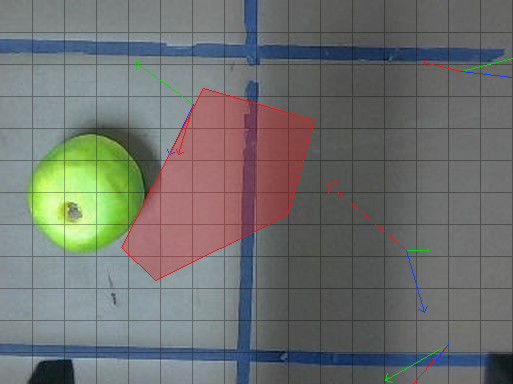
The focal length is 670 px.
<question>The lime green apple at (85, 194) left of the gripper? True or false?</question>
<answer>True</answer>
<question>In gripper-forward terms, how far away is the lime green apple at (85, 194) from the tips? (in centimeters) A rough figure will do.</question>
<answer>28 cm</answer>
